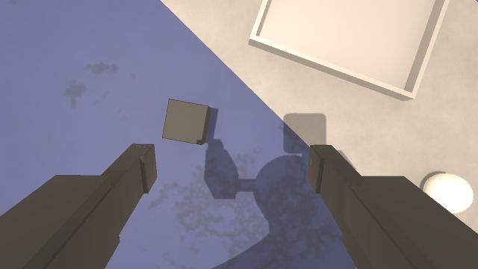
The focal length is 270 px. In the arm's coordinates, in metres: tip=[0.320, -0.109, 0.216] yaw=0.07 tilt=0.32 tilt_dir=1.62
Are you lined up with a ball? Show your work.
Ball: pixel (449, 191)
Going straight down, the gripper lands at: (231, 146)
Error right in the picture ≈ 0.208 m
Error up in the picture ≈ -0.040 m
Picture right, in the arm's axes = (cos(yaw), sin(yaw)) = (cos(0.07), sin(0.07)) = (0.998, 0.070)
Picture up, in the arm's axes = (-sin(yaw), cos(yaw)) = (-0.070, 0.998)
Move = error right × picture right + error up × picture up = 0.208 × (0.998, 0.070) + (-0.040) × (-0.070, 0.998) = (0.210, -0.025) m
New position = tip + move = (0.320, -0.109) + (0.210, -0.025) = (0.530, -0.134) m
Length of the move = √(0.210² + (-0.025)²) = 0.211 m
Lined up (within 0.02 m)? 0.211 ≥ 0.02, so no
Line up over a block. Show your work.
Block: pixel (186, 122)
Going straight down, the gripper lands at: (231, 146)
Error right in the picture ≈ -0.042 m
Error up in the picture ≈ 0.024 m
Picture right, in the arm's axes = (cos(yaw), sin(yaw)) = (cos(0.07), sin(0.07)) = (0.998, 0.070)
Picture up, in the arm's axes = (-sin(yaw), cos(yaw)) = (-0.070, 0.998)
Move = error right × picture right + error up × picture up = -0.042 × (0.998, 0.070) + 0.024 × (-0.070, 0.998) = (-0.044, 0.021) m
New position = tip + move = (0.320, -0.109) + (-0.044, 0.021) = (0.276, -0.088) m
Length of the move = √((-0.044)² + 0.021²) = 0.049 m
Lined up before the move (within 0.02 m)? 0.049 ≥ 0.02, so no
